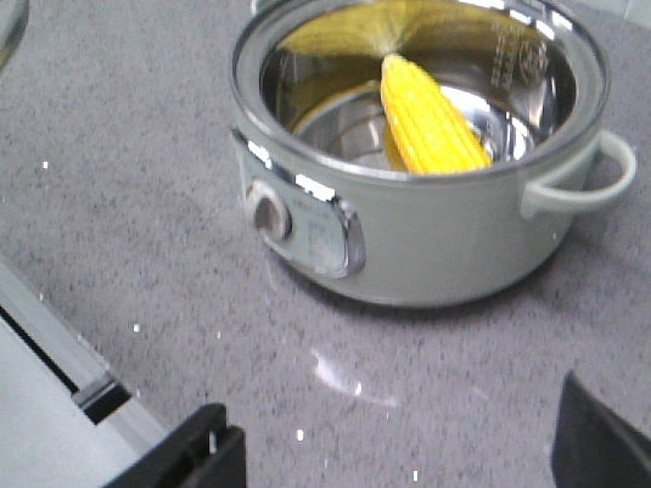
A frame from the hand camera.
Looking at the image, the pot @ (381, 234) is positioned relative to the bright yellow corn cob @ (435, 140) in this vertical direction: down.
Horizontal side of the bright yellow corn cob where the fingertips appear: left
